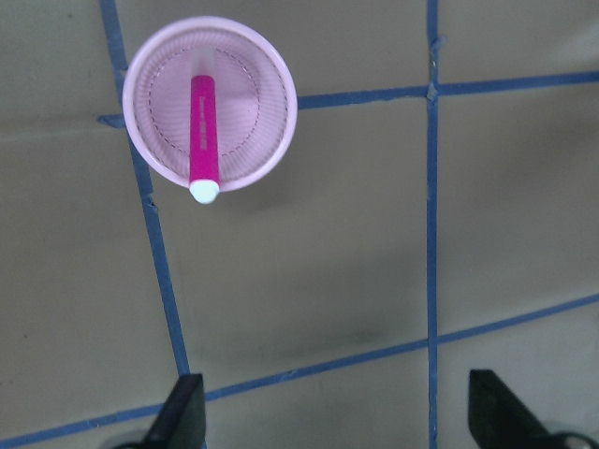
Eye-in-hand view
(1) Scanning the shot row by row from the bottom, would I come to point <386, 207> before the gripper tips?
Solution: no
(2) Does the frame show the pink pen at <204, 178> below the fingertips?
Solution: no
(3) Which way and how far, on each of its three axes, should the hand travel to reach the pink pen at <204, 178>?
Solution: left 62 millimeters, then up 74 millimeters, then forward 72 millimeters
